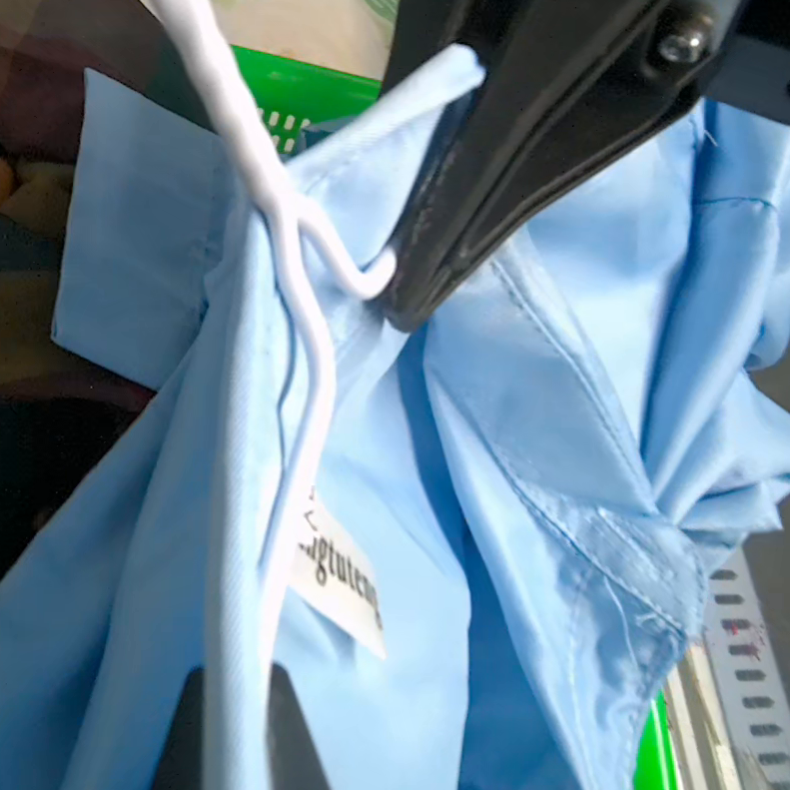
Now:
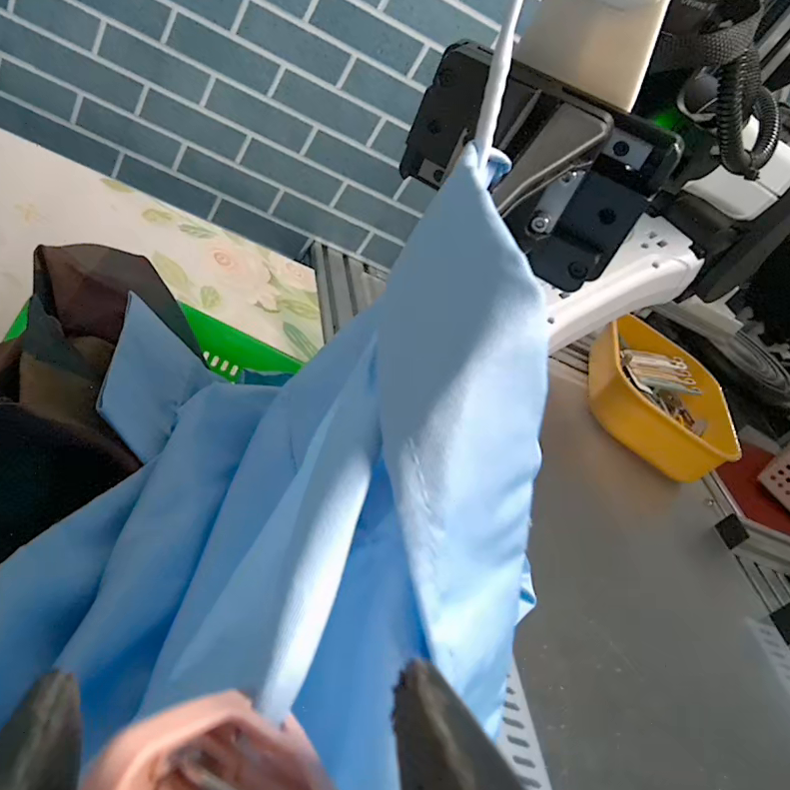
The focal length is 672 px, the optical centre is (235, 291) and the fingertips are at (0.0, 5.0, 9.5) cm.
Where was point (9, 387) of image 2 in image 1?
out of view
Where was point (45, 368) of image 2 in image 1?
out of view
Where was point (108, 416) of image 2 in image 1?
[70, 343]
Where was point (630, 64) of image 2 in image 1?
out of view
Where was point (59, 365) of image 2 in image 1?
out of view
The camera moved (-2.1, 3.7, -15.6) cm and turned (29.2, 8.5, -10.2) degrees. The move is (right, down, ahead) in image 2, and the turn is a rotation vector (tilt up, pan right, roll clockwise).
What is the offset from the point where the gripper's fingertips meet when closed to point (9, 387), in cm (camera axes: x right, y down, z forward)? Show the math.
Match in image 1: out of view, so can't triangulate
Depth by eye ≈ 29.9 cm
Right of the camera ≈ -10.0 cm
Down from the camera ≈ 4.0 cm
From the fingertips = (right, down, depth) − fingertips = (-10.0, 4.0, 29.9) − (0.0, 5.0, 9.5) = (-10.0, -1.0, 20.4) cm
Is that point where the fingertips would close? no
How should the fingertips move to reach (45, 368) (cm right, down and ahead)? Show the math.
Match in image 1: out of view, so can't triangulate
Depth by eye ≈ 30.0 cm
Right of the camera ≈ -8.5 cm
Down from the camera ≈ 3.2 cm
From the fingertips = (right, down, depth) − fingertips = (-8.5, 3.2, 30.0) − (0.0, 5.0, 9.5) = (-8.5, -1.8, 20.5) cm
Is that point where the fingertips would close? no
